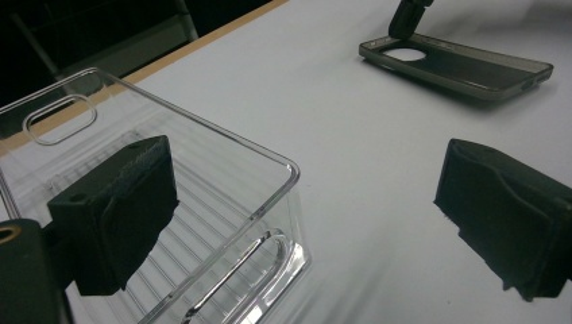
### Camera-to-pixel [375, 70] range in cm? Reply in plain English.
32 cm.

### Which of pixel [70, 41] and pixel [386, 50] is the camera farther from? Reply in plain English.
Probably pixel [70, 41].

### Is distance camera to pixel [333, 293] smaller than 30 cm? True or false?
true

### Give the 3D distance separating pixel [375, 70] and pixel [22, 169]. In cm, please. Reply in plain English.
About 38 cm apart.

